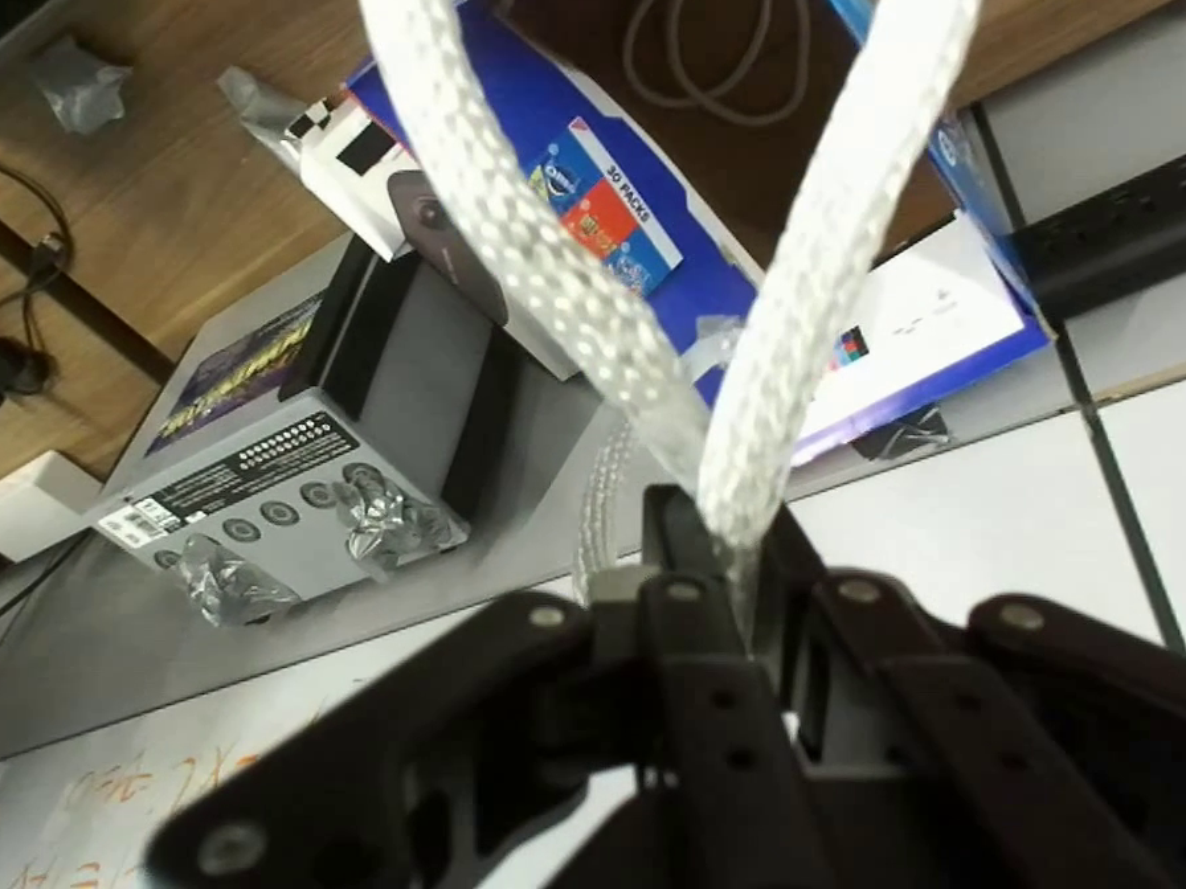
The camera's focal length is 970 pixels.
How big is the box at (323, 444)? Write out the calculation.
Actual size ≈ 22.7 cm
Edge pixels: (253, 565), (428, 267)
Size in pixels = √((428 − 253)² + (565 − 267)²) = 346 px
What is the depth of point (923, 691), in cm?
9.9
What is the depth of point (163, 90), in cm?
63.7
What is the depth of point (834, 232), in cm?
13.9
